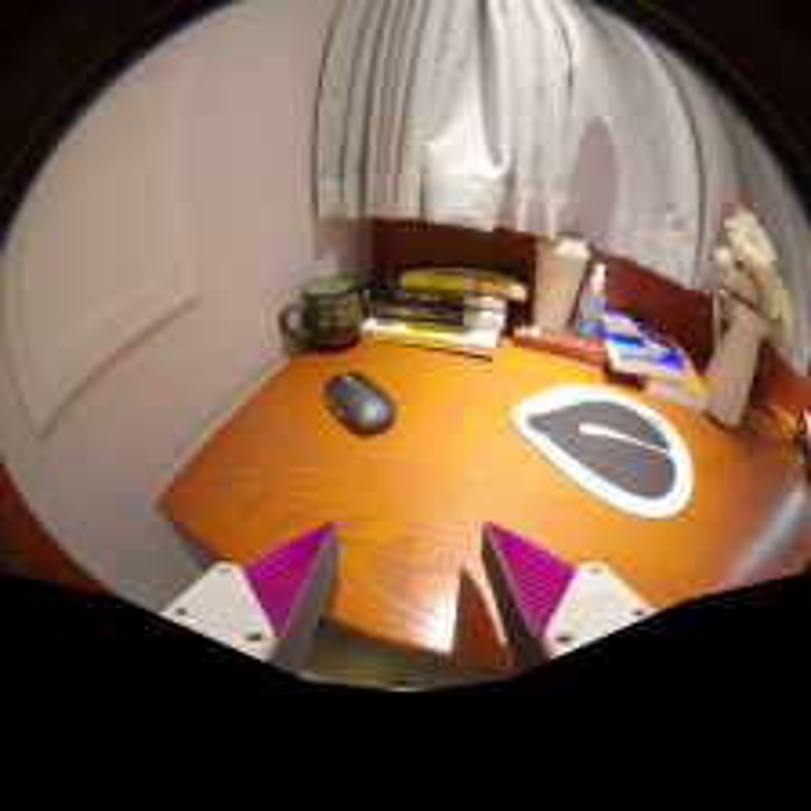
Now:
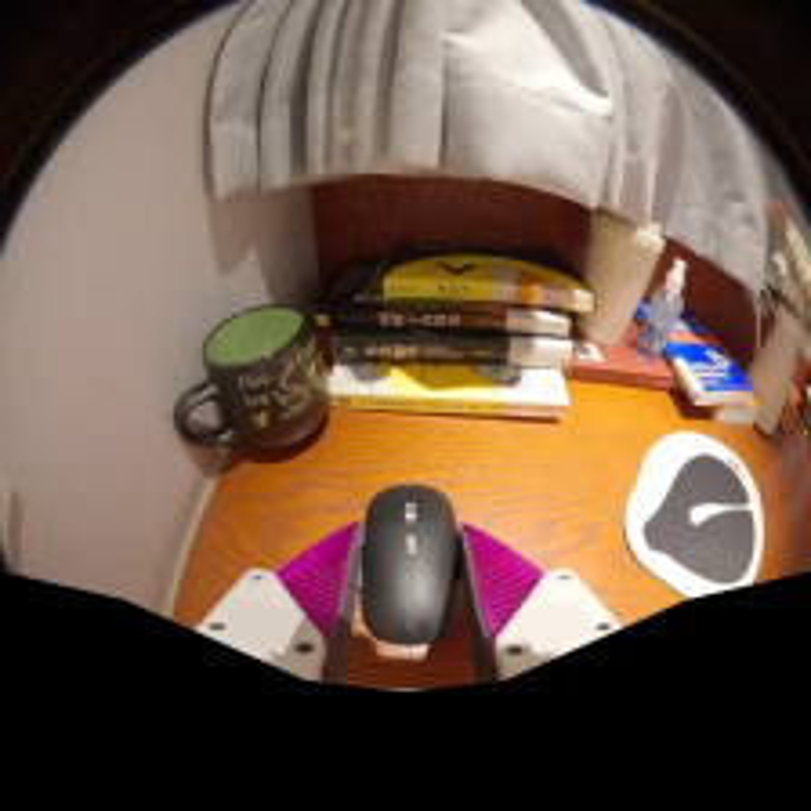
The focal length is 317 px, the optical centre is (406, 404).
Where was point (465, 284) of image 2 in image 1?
[446, 280]
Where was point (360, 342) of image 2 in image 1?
[383, 305]
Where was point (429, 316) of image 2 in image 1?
[423, 295]
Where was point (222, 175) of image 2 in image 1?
[322, 208]
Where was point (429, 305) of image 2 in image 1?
[424, 290]
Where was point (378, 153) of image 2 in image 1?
[393, 210]
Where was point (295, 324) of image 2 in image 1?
[349, 284]
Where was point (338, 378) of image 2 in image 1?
[369, 322]
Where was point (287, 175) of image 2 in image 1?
[356, 212]
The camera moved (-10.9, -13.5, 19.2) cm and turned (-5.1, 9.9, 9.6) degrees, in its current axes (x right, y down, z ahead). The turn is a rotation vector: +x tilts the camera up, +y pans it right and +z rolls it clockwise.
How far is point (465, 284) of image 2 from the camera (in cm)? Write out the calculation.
In image 1: (446, 280)
Lens distortion: too large to triangulate
Depth ≈ 27.1 cm
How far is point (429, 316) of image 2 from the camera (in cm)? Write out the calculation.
In image 1: (423, 295)
Lens distortion: small
Corrected for the turn = (423, 295) rotated by (5.1, -9.9, -9.6) degrees = (346, 264)
Shift in x = 346 − 429 = -83 px
Pixels from centre = 346 − 406 = -60 px
Depth = (focal length × move right − pixels from centre × move ahead) ÷ shift = (317 × (-10.9) − (-60) × 19.2) ÷ (-83) = (-3455.3 − (-1152)) ÷ (-83) = -2303.3 ÷ (-83) = 27.8 cm
